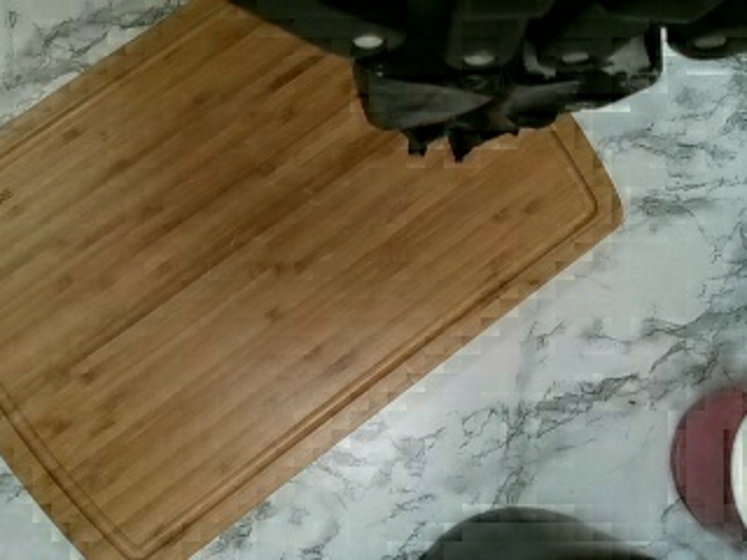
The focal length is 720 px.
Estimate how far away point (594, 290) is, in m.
0.48
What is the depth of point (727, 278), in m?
0.48
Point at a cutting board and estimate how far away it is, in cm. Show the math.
Position in the image: (253, 304)
Edge pixels: (110, 58), (379, 408)
Span in the image = √((379 - 110)² + (408 - 58)²) = 441 px
Physical span ≈ 29.2 cm
Distance from the camera = focal length × physical span / span in the image = 720 × 29.2 / 441 = 47.7 cm
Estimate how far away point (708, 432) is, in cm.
43.2
